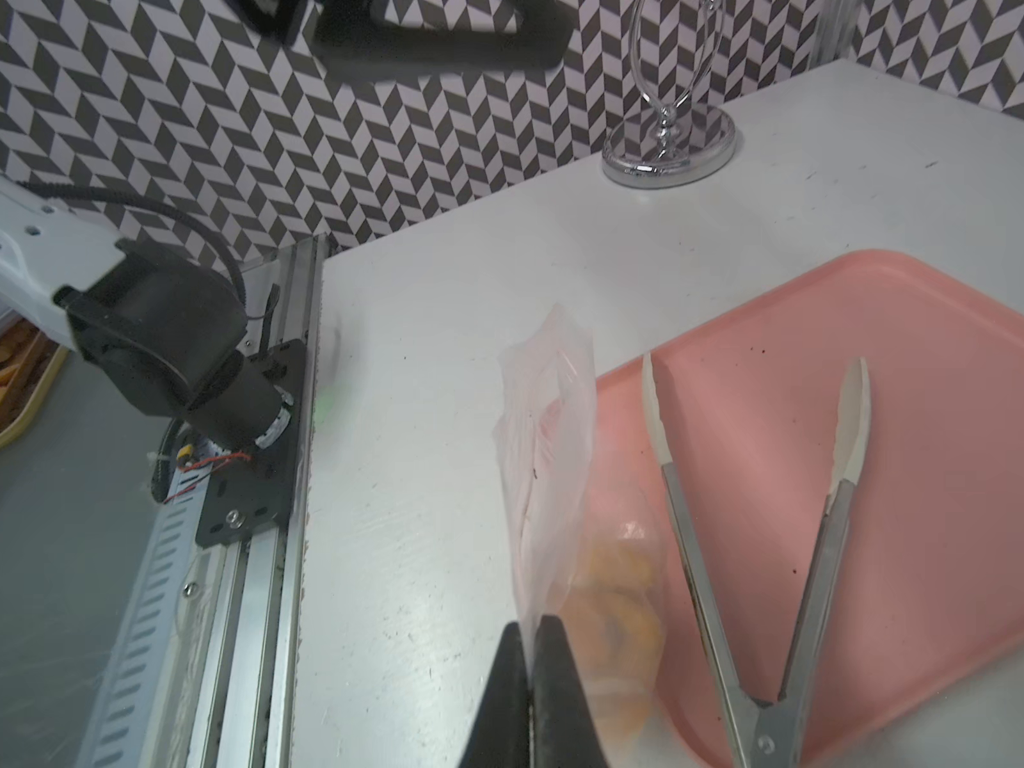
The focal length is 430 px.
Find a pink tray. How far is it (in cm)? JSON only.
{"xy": [967, 564], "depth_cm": 20.8}
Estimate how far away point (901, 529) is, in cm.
22.3
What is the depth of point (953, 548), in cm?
21.3
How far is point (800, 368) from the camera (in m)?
0.295
